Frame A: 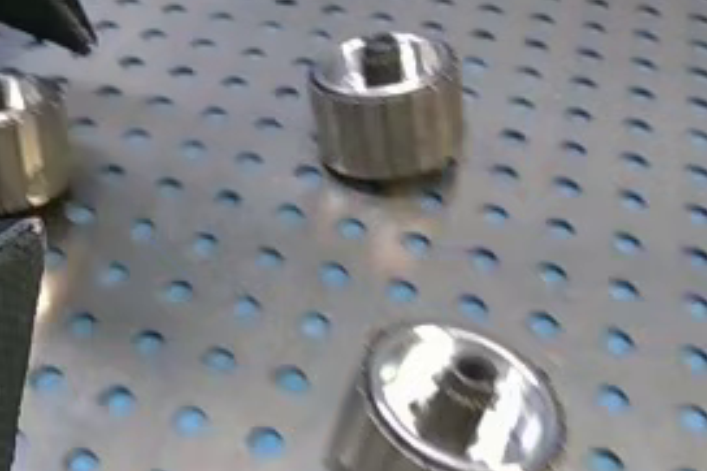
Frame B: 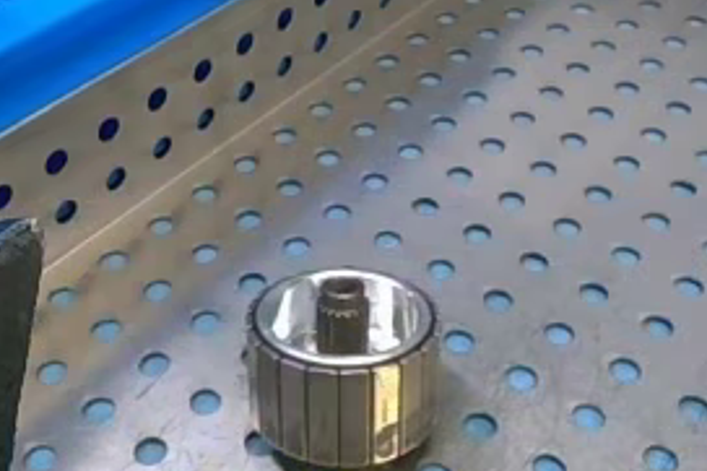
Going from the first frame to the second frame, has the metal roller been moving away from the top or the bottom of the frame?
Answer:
the top
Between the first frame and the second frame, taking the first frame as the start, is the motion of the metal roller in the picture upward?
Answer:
no
